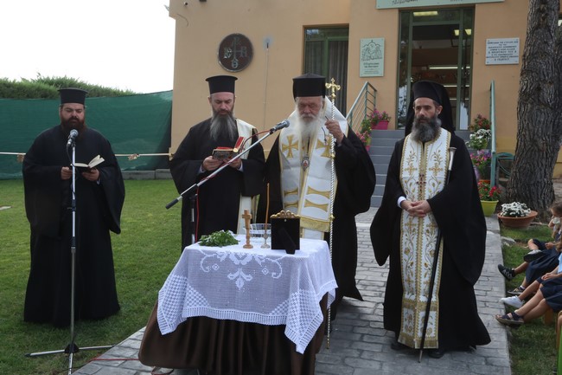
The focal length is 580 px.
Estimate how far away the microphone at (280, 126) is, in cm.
408.6
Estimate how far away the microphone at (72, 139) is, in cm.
454.3
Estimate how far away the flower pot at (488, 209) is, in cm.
993.0
